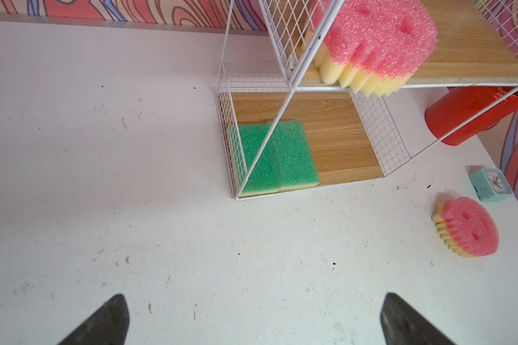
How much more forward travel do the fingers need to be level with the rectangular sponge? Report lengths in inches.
12.0 in
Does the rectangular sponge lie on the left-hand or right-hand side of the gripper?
Right
